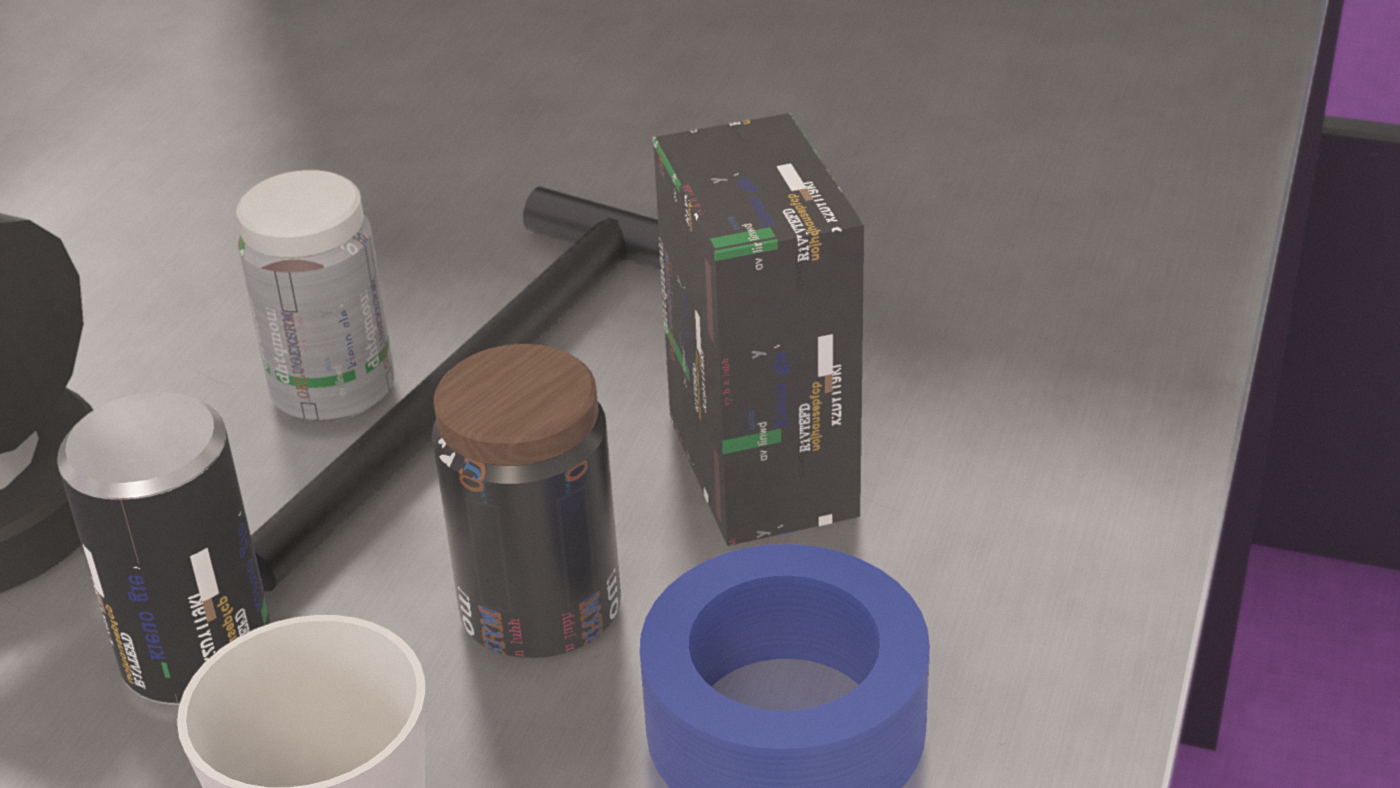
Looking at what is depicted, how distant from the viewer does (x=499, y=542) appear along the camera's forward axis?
81.5 cm

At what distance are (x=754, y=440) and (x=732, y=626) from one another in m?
0.09

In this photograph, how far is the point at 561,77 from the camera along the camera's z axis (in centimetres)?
127.4

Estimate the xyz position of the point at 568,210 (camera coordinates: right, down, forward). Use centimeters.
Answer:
(-7.2, -10.1, 110.2)

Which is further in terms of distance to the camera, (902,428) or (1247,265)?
(1247,265)

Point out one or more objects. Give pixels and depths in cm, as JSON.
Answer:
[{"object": "box", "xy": [762, 325], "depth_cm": 84.5}, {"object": "hammer", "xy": [414, 415], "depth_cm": 96.2}]

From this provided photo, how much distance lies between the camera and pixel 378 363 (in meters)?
0.99

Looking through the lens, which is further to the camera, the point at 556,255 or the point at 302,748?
the point at 556,255

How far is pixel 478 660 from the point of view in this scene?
0.86 meters

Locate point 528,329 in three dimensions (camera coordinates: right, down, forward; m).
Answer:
(-0.087, -0.033, 1.023)

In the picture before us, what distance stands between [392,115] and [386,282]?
7.32 inches

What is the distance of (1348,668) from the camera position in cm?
198.0

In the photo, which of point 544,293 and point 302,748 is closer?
point 302,748

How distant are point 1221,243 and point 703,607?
0.43 meters

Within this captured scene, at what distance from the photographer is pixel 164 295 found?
1095 mm

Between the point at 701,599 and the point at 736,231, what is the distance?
0.498ft

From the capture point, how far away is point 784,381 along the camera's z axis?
866mm

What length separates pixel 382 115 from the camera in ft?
4.08
